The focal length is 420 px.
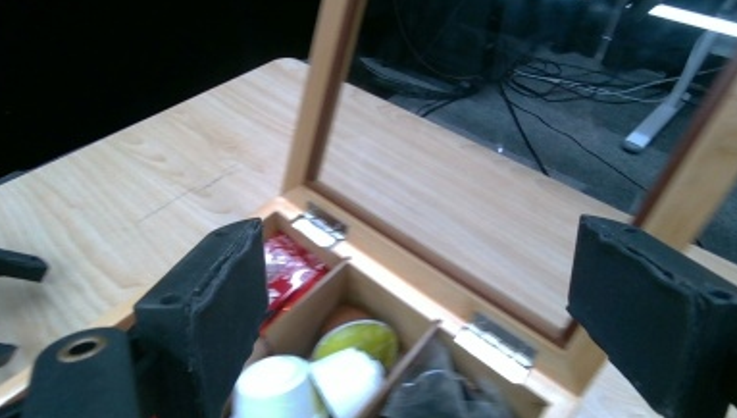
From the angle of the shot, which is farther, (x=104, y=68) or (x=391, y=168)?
(x=104, y=68)

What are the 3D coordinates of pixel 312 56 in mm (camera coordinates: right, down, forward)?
(-35, -97, 267)

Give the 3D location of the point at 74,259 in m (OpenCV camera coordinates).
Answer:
(-0.252, 0.043, 0.365)

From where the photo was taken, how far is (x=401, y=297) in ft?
0.805

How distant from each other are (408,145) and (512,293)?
0.427 feet

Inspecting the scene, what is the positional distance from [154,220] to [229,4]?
1065mm

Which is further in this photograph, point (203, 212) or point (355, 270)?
point (203, 212)

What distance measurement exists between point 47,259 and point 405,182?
0.316m

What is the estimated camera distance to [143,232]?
38.4cm

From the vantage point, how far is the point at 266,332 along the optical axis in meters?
0.232

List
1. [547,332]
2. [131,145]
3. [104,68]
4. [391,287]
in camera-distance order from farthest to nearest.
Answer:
[104,68] → [131,145] → [391,287] → [547,332]

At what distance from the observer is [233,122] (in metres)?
0.499

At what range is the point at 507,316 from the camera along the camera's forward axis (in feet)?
0.728

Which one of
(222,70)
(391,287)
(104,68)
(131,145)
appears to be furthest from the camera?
(222,70)

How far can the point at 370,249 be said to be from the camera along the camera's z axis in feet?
0.872

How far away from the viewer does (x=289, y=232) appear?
300 mm

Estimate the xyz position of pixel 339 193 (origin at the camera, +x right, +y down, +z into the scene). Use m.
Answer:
(-0.019, -0.010, 0.287)

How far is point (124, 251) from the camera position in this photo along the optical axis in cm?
36.9

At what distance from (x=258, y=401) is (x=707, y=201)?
0.721ft

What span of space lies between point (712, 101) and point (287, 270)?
9.55 inches

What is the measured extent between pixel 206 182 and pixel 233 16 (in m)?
1.033

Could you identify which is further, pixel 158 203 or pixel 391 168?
pixel 158 203

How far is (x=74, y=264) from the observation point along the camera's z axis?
36.1 centimetres
